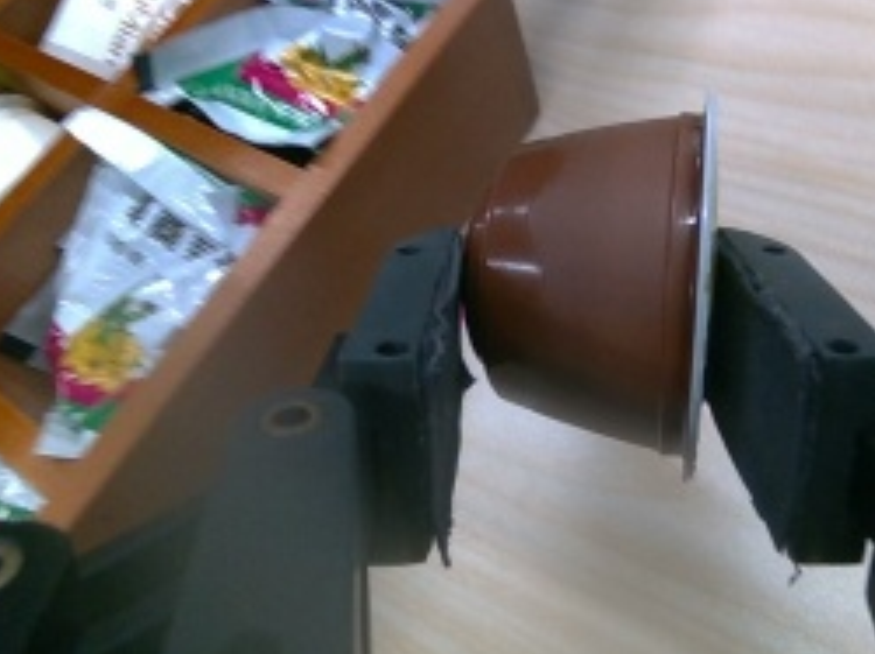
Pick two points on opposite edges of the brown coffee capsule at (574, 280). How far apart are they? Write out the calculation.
Actual size ≈ 3.0 cm
Endpoints: (468, 273), (708, 290)
Apparent size = √((708 - 468)² + (290 - 273)²) = 241 px
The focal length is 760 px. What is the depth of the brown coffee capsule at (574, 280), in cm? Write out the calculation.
Depth = focal length · actual size / apparent size = 760 · 3.0 / 241 = 9.5 cm
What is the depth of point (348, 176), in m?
0.147
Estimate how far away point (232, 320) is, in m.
0.134
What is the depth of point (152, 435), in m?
0.128
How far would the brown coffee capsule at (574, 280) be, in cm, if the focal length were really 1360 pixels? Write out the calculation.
Depth = focal length · actual size / apparent size = 1360 · 3.0 / 241 = 16.9 cm
